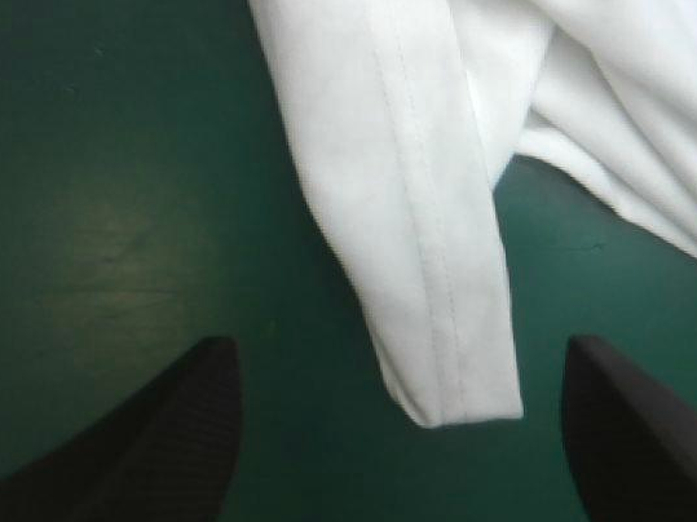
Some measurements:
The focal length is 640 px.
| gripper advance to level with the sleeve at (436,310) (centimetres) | 5 |
